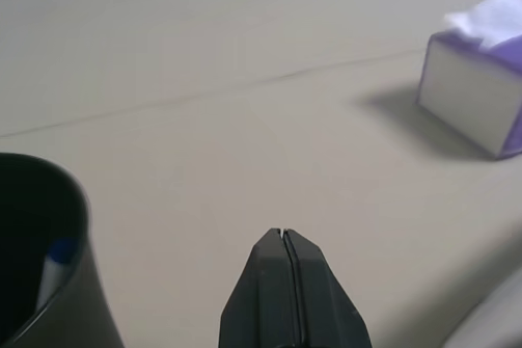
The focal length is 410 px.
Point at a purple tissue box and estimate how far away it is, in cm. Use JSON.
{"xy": [507, 96], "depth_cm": 27.0}
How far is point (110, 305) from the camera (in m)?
0.23
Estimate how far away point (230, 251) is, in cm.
25.1
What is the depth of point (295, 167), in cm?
30.7
